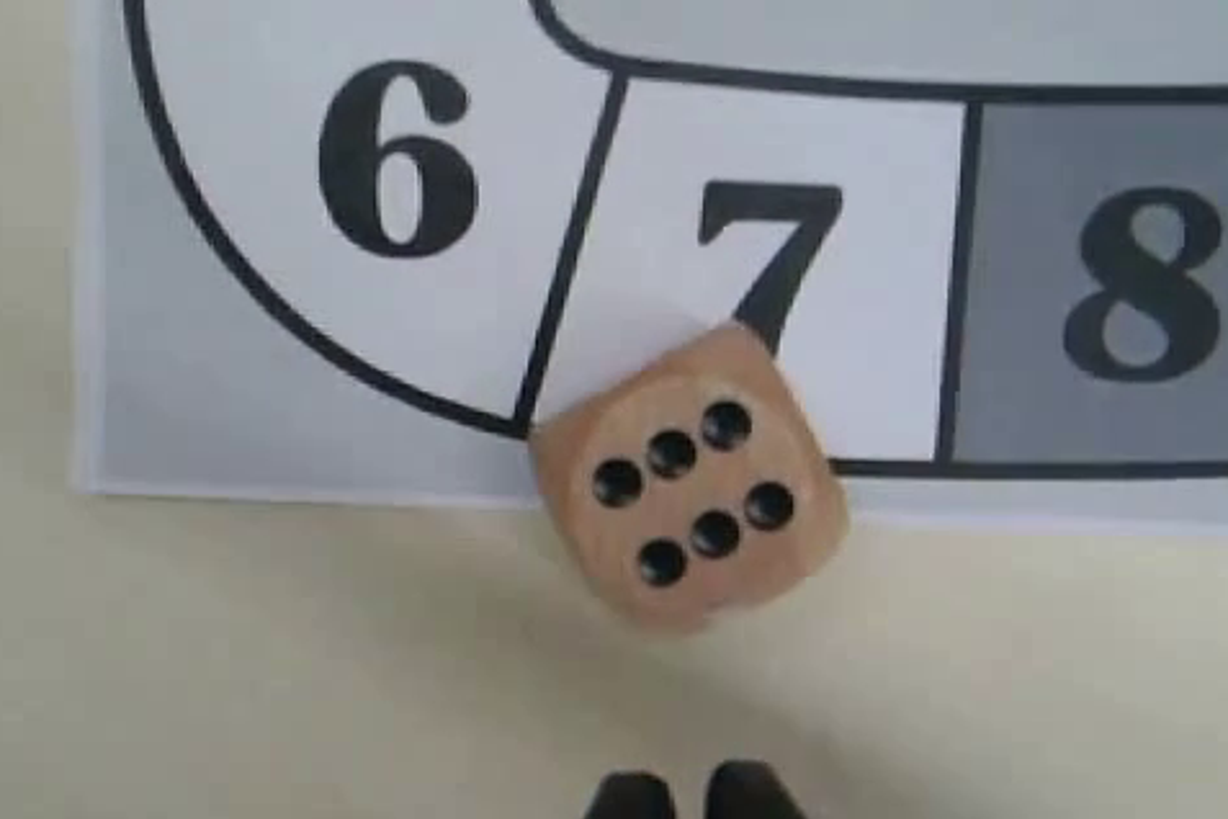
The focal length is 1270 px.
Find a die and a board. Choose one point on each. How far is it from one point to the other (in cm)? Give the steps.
Die: pixel (696, 500), depth ≈ 13.4 cm
Board: pixel (1028, 297), depth ≈ 16.0 cm
Difference across the image ≈ 5.0 cm
Depth difference = 16.0 - 13.4 = 2.6 cm
Straight-line distance = √(difference across the image² + depth difference²) = √(5.0² + 2.6²) = 5.6 cm
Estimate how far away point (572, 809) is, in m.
0.171
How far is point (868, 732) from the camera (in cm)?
16.9
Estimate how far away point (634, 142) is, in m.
0.157
